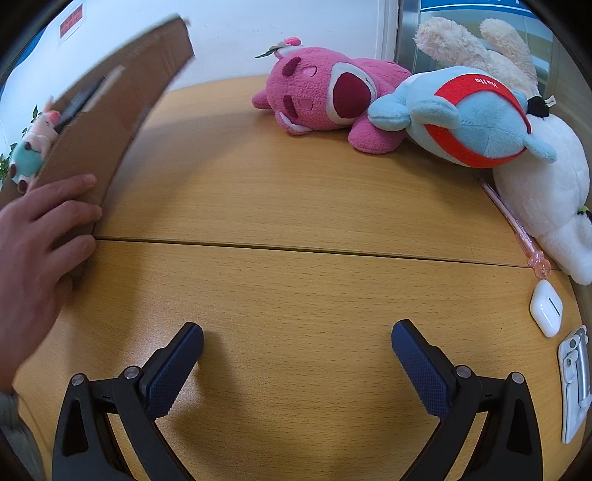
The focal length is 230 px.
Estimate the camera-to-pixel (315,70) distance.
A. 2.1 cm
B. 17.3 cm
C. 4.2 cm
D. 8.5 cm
B.
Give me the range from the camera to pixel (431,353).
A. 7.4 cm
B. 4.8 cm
A.
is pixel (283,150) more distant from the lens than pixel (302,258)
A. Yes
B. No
A.
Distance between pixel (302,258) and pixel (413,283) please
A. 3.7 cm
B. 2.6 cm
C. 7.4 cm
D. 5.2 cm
C.
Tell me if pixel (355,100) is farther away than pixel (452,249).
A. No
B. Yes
B.
